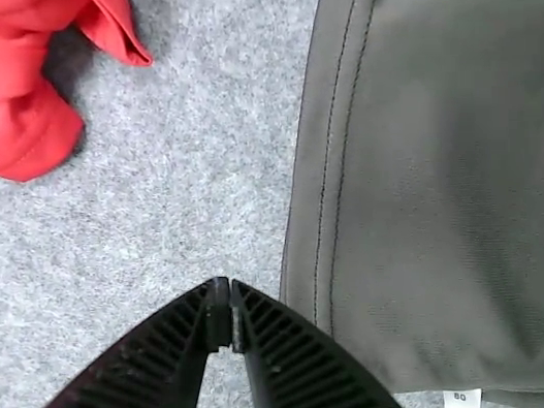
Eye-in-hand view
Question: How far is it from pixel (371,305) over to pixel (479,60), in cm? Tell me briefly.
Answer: Around 10.3 cm, point to point.

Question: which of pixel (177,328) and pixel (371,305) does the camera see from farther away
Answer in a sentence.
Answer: Pixel (371,305) is the more distant one.

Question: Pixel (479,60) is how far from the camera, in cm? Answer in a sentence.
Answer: Pixel (479,60) sits about 17.2 cm away.

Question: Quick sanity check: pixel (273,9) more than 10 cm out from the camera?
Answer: Yes.

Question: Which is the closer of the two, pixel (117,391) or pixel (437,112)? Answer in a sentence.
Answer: The nearer one is pixel (117,391).

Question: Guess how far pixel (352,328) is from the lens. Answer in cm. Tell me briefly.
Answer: Close to 20.4 cm.

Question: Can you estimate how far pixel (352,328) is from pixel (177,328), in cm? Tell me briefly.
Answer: Around 11.3 cm.

